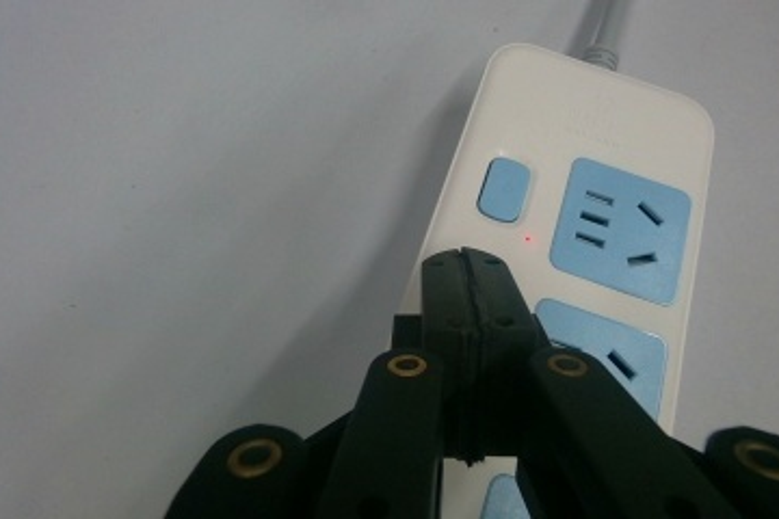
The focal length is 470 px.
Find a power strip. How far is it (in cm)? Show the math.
Position in the image: (574, 189)
Opposite edges: (447, 183), (696, 271)
Size in the image = √((696 - 447)² + (271 - 183)²) = 264 px
Actual size ≈ 7.0 cm
Depth = focal length × actual size / size in the image = 470 × 7.0 / 264 = 12.5 cm
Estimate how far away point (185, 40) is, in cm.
16.6
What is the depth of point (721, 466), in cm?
5.4
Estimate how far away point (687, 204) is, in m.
0.13
